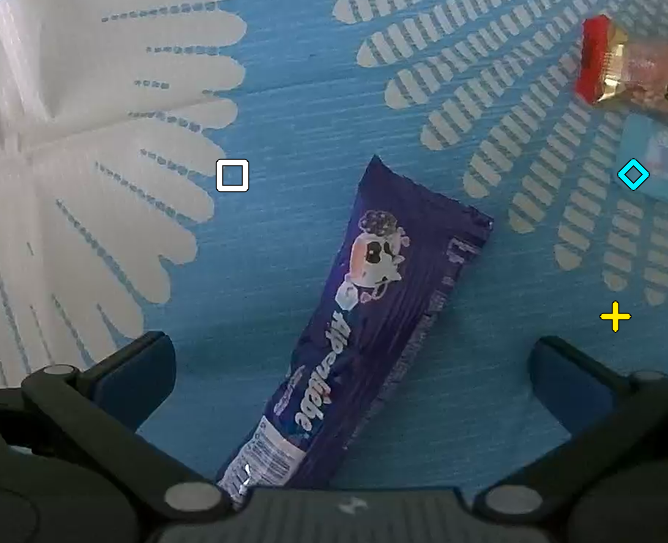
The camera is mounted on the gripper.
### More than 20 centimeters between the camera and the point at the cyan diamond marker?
no

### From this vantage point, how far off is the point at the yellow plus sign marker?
approx. 14.5 centimeters

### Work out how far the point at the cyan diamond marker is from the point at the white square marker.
approx. 11.9 centimeters

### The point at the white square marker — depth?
approx. 15.8 centimeters

